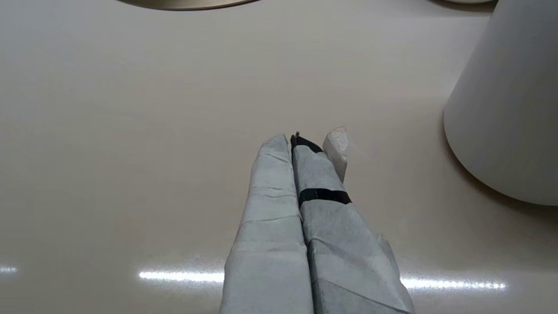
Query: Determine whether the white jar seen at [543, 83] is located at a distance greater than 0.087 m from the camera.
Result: yep
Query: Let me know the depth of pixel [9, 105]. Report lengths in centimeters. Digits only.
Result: 23.0
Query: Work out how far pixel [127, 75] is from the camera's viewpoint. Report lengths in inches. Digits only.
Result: 9.5
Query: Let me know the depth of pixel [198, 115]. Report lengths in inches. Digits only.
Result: 8.8
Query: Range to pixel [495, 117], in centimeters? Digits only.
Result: 16.1
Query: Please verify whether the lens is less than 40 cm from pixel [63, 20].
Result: yep
